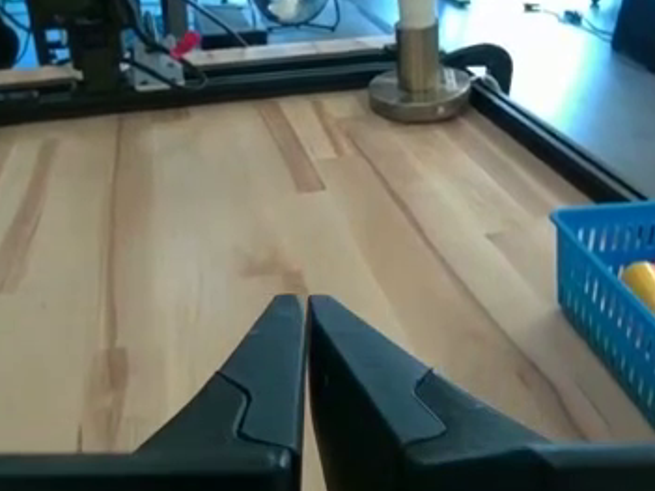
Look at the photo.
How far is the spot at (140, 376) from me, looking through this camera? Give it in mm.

311 millimetres.

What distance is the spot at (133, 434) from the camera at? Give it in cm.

Its depth is about 28.2 centimetres.

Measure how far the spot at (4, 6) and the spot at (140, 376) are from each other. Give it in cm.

roughly 163.2 centimetres

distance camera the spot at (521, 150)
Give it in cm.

About 53.4 centimetres from the camera.

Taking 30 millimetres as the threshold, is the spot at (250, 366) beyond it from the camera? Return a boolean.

True

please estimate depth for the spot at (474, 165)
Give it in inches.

Close to 20.1 inches.

